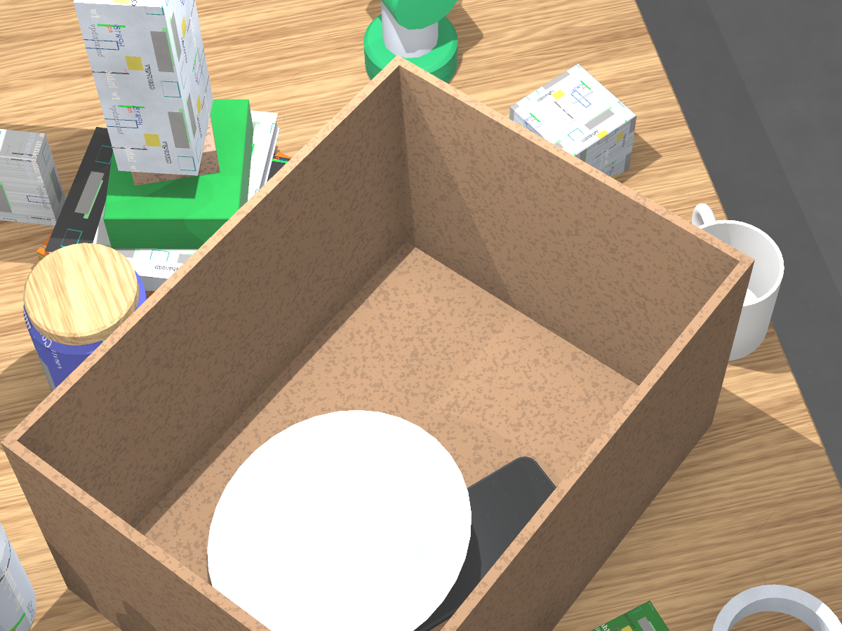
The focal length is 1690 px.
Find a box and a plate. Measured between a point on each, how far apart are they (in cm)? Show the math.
Box: pixel (149, 80), depth ≈ 119.2 cm
Plate: pixel (342, 526), depth ≈ 123.7 cm
Gap in the image plane ≈ 34.7 cm
Depth gap = 123.7 - 119.2 = 4.5 cm
Straight-line distance = √(gap in the image plane² + depth gap²) = √(34.7² + 4.5²) = 35.0 cm
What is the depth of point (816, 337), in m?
2.399
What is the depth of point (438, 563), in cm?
119.5
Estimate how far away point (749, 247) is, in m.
1.326
